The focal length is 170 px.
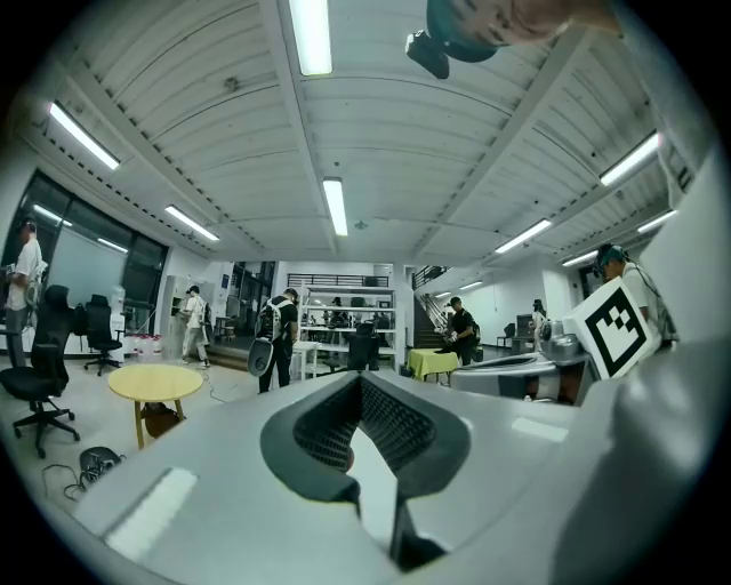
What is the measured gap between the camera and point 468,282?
17.311ft

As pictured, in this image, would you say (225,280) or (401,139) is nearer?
(401,139)

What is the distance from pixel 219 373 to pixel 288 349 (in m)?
2.051

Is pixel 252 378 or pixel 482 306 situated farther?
pixel 482 306

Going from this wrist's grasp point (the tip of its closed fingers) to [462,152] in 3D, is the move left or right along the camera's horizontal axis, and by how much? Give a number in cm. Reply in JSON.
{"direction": "right", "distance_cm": 111.8}

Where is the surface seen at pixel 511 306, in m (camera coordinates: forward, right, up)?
(4.172, 4.517, -0.548)

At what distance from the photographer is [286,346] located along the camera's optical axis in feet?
6.620

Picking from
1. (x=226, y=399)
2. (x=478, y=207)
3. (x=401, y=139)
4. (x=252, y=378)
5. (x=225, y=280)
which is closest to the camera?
(x=401, y=139)

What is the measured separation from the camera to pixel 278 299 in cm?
210.0

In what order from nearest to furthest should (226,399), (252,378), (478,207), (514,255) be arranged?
(226,399) → (478,207) → (252,378) → (514,255)

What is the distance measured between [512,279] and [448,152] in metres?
4.641

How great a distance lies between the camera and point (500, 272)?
459.4 centimetres

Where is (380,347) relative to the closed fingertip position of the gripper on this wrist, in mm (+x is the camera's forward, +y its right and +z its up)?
(3558, 450, -1260)

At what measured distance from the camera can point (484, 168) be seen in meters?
1.464

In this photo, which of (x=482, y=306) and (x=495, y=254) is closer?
(x=495, y=254)

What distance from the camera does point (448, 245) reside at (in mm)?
3690

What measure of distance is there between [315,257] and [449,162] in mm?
3480

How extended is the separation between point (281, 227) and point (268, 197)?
0.964 m

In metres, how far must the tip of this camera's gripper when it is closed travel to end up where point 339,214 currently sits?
2.341

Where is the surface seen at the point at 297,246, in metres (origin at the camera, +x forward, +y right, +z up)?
(4.074, -1.552, 1.052)

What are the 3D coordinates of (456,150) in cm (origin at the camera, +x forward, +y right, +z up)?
(143.0, 104.7, 151.0)

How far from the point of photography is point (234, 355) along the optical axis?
330.9cm

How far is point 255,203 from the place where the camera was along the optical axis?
240.5 cm

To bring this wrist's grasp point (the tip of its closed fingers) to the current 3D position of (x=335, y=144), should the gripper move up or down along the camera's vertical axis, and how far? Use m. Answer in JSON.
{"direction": "up", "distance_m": 1.583}

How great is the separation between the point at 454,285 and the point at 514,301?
6.464 feet

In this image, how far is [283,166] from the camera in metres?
1.742

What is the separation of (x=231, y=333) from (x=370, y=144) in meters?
6.321
